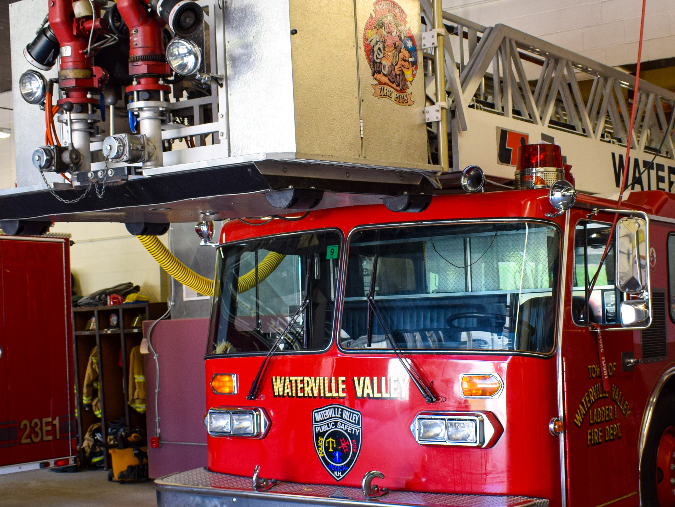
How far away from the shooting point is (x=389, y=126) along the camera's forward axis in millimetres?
5485

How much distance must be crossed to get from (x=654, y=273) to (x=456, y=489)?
7.86ft

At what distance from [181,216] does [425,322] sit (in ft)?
5.00

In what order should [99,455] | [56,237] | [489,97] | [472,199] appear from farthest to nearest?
[99,455] → [56,237] → [489,97] → [472,199]

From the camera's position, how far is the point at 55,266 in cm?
993

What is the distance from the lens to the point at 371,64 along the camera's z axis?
211 inches

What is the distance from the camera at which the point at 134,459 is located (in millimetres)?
11183

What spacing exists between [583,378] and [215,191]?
230cm

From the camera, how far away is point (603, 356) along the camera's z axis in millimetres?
5767

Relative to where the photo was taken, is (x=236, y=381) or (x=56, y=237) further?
(x=56, y=237)

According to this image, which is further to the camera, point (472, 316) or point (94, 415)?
point (94, 415)

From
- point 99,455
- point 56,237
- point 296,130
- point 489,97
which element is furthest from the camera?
point 99,455

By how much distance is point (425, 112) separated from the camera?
580cm

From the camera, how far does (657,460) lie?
253 inches

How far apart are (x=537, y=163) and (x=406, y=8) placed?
1177 mm

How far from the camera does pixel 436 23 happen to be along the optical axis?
19.3 feet

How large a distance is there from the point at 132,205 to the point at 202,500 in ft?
5.63

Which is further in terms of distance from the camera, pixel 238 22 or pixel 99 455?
pixel 99 455

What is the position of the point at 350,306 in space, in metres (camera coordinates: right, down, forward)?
(0.08, 0.31, 5.86)

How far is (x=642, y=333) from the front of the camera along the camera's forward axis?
6.36 m

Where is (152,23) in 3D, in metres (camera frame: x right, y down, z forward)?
(-0.87, -1.09, 4.89)

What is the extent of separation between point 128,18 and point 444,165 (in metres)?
2.00

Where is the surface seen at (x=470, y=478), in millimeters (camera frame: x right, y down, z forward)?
(696, 1174, 5221)
